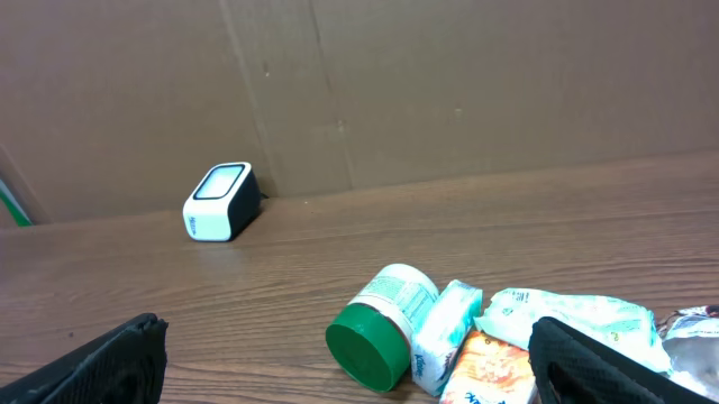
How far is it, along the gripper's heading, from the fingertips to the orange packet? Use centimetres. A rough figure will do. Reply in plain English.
Something like 11 centimetres.
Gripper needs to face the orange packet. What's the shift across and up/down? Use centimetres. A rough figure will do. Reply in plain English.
Move 9 centimetres right and 14 centimetres down.
